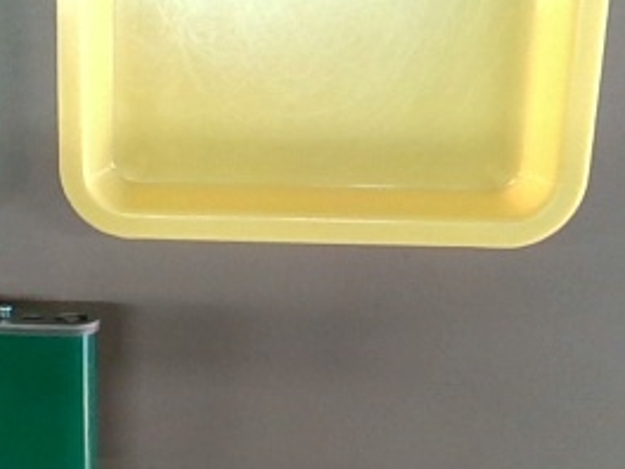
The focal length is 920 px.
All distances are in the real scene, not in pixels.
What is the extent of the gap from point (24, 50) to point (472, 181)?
0.805 ft

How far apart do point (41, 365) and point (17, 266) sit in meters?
0.079

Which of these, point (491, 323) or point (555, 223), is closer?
point (555, 223)

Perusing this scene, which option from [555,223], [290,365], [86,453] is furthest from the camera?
[290,365]

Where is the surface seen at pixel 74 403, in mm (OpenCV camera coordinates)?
(-118, 84, 443)

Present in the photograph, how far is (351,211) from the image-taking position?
483 mm

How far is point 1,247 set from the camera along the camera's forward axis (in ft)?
1.601

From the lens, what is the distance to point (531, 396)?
532 millimetres

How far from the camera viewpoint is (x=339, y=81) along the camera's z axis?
1.590ft

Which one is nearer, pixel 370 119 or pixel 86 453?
pixel 86 453

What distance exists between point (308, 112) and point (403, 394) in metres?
0.166

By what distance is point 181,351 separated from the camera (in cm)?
50.9

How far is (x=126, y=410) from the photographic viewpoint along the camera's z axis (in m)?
0.514

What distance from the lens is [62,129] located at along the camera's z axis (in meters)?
0.453

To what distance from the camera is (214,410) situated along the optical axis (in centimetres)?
51.9

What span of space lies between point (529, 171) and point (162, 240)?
0.195m

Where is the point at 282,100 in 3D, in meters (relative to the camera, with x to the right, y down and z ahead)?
(-0.016, -0.070, 0.484)

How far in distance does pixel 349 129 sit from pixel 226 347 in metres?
0.137

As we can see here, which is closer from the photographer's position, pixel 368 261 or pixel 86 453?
pixel 86 453

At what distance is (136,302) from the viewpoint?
0.501 metres

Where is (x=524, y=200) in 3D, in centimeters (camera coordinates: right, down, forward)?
(10.6, -1.7, 49.2)

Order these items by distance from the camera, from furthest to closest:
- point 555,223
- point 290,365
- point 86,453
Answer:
point 290,365 > point 555,223 > point 86,453

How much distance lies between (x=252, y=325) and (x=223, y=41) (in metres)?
0.155
